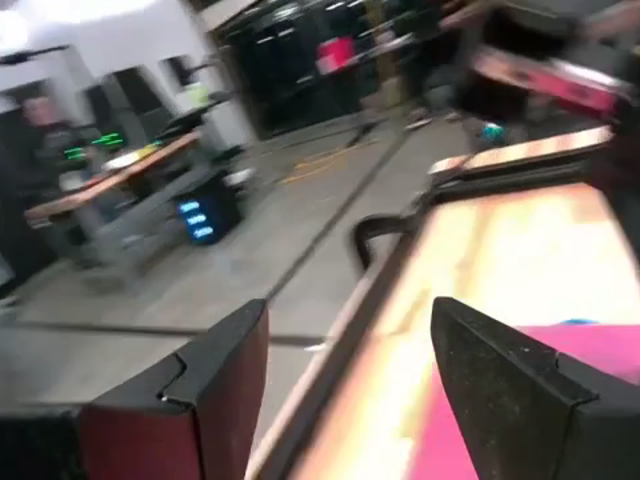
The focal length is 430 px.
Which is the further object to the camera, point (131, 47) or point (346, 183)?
point (131, 47)

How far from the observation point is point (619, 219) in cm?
15.0

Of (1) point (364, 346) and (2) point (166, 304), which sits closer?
(1) point (364, 346)

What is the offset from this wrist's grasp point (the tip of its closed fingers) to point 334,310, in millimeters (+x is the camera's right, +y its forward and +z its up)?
(58, 2011, -324)

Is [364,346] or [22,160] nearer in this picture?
[364,346]

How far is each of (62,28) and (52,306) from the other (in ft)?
9.002

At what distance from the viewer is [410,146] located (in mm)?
3891

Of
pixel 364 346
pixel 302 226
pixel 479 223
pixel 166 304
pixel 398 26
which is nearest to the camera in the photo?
pixel 364 346

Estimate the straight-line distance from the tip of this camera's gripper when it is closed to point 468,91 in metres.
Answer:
0.100

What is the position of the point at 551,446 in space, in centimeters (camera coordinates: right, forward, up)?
(3.4, 6.2, -3.0)

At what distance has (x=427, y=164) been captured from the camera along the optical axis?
10.793 feet

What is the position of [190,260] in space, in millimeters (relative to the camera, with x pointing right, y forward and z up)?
(-1091, 3610, -174)

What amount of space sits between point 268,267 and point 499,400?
284.5cm

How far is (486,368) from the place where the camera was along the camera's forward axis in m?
0.080

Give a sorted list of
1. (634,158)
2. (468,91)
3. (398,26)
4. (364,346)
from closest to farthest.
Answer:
1. (634,158)
2. (468,91)
3. (364,346)
4. (398,26)

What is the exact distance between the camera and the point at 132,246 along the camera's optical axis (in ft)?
12.690

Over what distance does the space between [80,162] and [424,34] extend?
2933mm

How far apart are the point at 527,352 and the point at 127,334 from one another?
10.213 ft

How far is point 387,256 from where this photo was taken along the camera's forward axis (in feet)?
1.831

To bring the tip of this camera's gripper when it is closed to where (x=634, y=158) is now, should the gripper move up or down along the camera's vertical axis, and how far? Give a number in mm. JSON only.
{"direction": "up", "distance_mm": 46}

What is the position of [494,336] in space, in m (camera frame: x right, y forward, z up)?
(0.033, 0.082, -0.018)

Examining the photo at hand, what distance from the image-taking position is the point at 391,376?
0.397m

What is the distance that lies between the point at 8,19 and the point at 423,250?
5120mm

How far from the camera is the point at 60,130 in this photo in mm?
3249

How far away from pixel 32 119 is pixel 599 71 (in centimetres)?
421.3

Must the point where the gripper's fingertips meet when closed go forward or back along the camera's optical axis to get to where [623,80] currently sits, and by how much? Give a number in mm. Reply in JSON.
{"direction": "forward", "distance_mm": 30}

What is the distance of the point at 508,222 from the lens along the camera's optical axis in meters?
0.552
